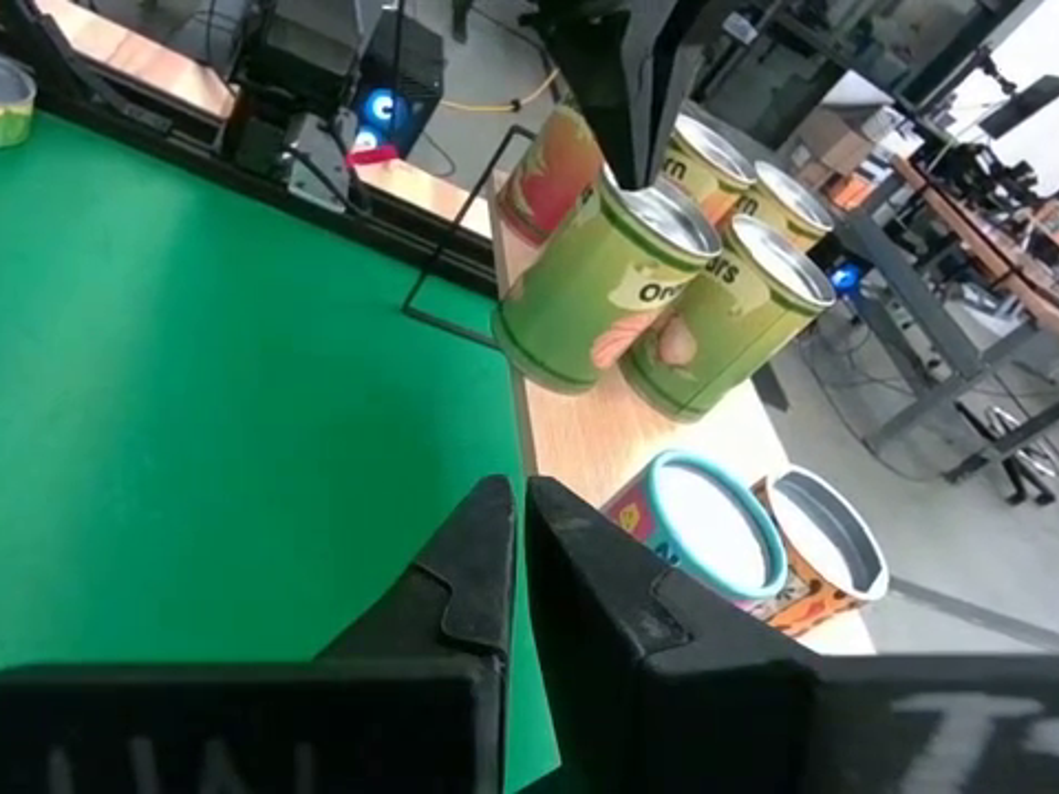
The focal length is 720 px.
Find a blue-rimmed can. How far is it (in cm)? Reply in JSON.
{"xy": [687, 508], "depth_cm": 26.8}
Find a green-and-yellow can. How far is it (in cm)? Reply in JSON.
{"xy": [707, 166], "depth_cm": 43.1}
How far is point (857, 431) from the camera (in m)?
3.157
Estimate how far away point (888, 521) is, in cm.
272.8
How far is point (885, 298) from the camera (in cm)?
360.4
